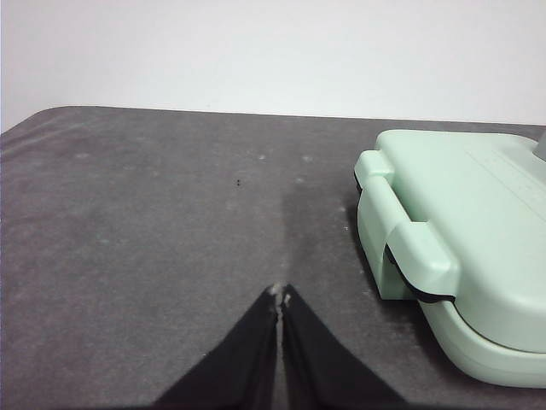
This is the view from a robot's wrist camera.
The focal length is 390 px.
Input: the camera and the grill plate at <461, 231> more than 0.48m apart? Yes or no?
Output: No.
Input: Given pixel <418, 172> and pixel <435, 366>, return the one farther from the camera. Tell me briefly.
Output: I think pixel <418, 172>.
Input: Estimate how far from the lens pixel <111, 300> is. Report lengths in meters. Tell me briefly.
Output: It's about 0.291m away.
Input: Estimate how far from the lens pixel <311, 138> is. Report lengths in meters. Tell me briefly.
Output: I'd say 0.607m.
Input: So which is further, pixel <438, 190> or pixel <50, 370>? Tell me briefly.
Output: Pixel <438, 190>, I'd say.
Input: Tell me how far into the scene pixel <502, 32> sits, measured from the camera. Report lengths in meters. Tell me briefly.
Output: Approximately 0.658m.
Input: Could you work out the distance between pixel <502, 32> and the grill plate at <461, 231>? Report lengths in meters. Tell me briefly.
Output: It's about 0.584m.
